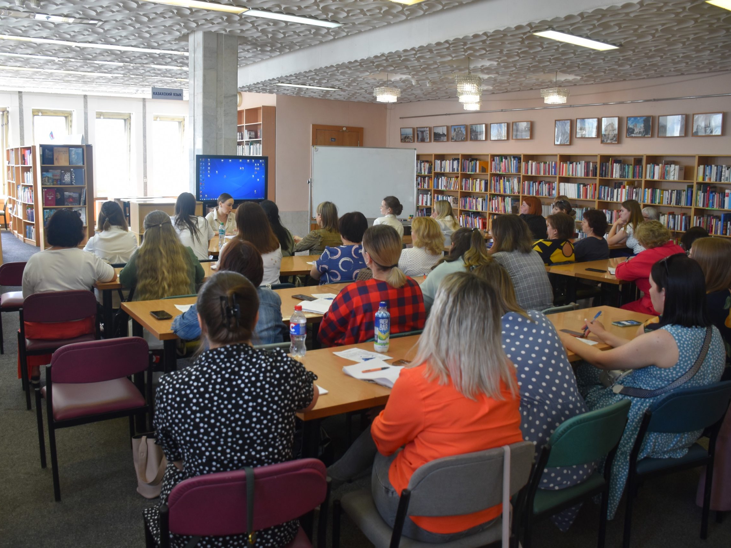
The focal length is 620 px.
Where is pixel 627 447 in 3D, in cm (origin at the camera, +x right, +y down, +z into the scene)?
(105, 69, 252)

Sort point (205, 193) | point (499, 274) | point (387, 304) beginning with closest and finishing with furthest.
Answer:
point (499, 274) < point (387, 304) < point (205, 193)

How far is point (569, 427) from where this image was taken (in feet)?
6.60

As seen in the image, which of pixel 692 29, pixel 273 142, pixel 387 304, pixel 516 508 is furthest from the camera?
pixel 273 142

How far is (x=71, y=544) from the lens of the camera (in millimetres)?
2547

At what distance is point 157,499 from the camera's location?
2.94m

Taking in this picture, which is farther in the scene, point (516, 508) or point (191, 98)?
point (191, 98)

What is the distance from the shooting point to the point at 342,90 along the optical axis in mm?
11266

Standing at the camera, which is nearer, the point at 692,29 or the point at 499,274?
the point at 499,274

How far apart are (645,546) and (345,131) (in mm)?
11295

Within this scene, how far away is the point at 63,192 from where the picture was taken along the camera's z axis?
1054cm

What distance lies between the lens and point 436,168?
12.5 meters

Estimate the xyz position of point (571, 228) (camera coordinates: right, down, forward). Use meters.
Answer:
(1.99, -0.44, 6.10)

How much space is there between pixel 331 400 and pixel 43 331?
2328 millimetres

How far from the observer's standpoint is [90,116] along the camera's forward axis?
15643mm

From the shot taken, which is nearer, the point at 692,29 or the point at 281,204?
the point at 692,29

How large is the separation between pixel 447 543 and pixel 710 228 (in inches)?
314

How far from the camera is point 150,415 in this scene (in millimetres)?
3755

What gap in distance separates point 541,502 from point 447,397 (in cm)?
65

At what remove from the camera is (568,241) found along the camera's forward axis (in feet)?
19.9

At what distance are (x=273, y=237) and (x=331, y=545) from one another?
2.35m

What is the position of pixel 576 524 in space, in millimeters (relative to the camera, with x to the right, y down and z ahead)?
(951, 1130, 2839)

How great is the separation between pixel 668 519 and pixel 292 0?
17.9ft
